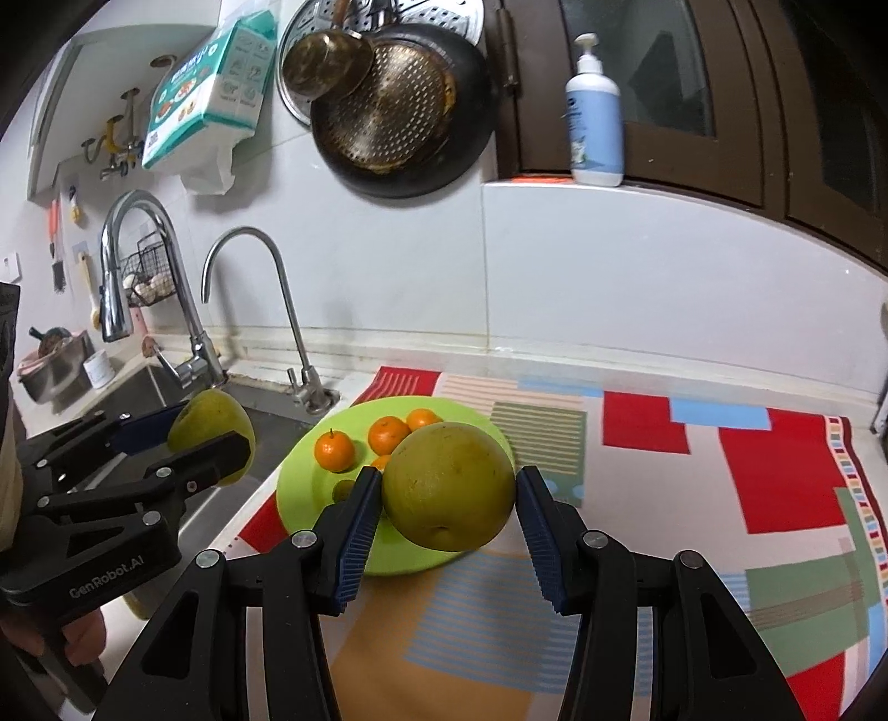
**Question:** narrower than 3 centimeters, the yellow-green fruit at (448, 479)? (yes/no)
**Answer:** no

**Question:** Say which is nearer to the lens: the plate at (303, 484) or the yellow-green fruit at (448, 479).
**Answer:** The yellow-green fruit is nearer.

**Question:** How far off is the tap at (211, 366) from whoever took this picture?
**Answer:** The tap at (211, 366) sits about 51.5 centimeters away.

